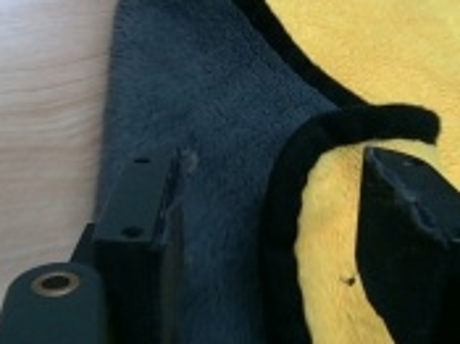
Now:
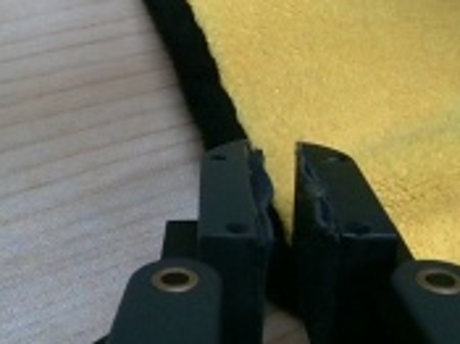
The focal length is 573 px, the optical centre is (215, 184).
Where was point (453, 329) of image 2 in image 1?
on the gripper
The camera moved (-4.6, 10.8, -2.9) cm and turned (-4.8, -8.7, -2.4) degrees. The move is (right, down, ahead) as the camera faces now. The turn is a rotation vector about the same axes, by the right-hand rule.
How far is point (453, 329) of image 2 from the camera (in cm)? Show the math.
In image 1: it moves with the camera, so can't triangulate
Depth ~ 6.1 cm
